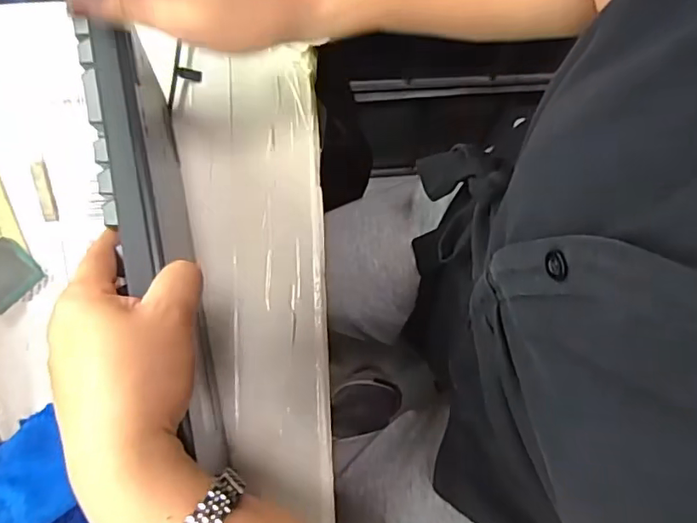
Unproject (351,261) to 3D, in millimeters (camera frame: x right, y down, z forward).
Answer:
(3, 0, 567)

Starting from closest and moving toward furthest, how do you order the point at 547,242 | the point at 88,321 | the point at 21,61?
the point at 547,242
the point at 88,321
the point at 21,61

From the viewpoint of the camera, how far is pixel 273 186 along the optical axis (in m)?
0.444

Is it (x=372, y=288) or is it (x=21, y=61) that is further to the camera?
(x=372, y=288)

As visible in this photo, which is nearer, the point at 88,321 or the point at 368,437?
the point at 88,321

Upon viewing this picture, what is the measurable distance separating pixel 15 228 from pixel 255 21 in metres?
0.281

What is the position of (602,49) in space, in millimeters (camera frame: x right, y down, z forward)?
(107, -89, 227)

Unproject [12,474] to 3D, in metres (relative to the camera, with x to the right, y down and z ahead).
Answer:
(-0.231, 0.146, 0.372)

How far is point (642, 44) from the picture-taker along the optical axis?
0.200 metres

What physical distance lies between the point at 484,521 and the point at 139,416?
0.304 metres

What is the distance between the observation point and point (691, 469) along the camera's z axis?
170mm

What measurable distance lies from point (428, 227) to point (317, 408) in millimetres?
215

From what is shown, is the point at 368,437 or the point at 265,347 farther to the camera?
the point at 368,437

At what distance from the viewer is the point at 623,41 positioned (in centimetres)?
21.2

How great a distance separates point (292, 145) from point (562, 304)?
0.290 metres

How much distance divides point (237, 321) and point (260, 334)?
21 mm

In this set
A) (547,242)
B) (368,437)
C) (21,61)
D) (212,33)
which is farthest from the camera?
(368,437)

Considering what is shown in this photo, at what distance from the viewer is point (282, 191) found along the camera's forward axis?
44.6 cm

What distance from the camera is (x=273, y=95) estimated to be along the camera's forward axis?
45.6 cm

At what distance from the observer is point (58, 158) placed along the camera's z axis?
1.475ft

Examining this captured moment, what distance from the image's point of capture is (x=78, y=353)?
0.816 ft

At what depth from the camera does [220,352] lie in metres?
0.411

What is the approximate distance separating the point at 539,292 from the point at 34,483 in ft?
1.153
